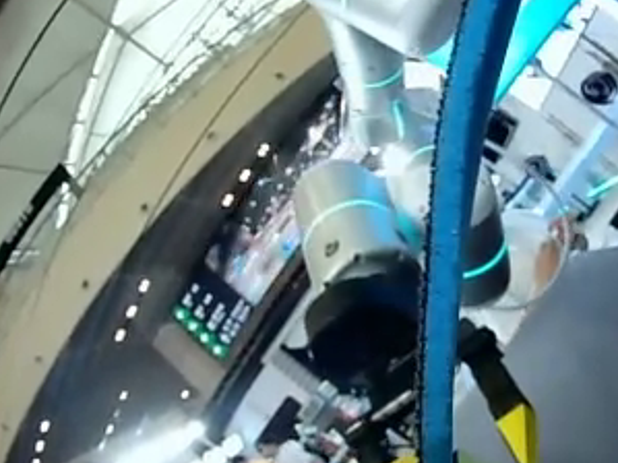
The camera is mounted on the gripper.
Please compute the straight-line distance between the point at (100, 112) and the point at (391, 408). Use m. I get 7.174 m.
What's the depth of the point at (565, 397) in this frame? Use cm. About 45.8 cm.
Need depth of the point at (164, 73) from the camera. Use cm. Roughly 624.0 cm.
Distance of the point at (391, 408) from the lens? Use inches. About 11.4 in from the camera.
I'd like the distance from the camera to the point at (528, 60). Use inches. Estimated at 47.9 in.
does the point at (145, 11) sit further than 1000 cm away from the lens No
